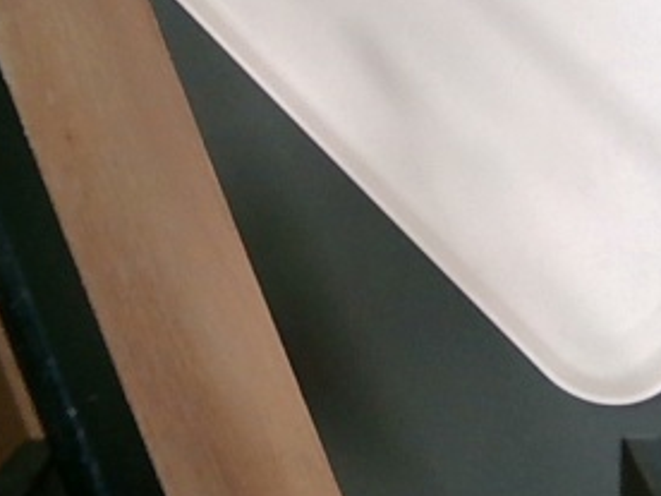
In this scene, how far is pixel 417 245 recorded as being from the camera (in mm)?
408

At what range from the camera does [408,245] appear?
411 mm

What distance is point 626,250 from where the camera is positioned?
36.6 centimetres

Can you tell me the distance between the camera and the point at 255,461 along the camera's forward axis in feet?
0.713

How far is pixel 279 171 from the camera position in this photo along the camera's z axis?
0.431m

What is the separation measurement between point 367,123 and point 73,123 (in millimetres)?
206

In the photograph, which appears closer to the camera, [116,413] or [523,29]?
[116,413]

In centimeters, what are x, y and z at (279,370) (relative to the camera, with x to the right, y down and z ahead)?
(-1.2, 2.9, 23.2)

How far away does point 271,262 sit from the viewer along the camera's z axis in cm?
44.6

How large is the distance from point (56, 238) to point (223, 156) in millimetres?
294

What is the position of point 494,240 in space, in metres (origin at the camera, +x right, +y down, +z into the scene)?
(0.070, -0.004, 0.390)

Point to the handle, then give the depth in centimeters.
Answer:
(15, 281), 14.4 centimeters

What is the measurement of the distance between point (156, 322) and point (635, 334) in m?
0.232

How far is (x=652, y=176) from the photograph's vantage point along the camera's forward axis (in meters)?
0.354

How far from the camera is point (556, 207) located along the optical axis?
0.374 meters

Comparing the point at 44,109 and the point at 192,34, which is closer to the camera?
the point at 44,109

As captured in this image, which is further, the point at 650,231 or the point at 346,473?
the point at 346,473

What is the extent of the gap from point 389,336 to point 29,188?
0.956ft
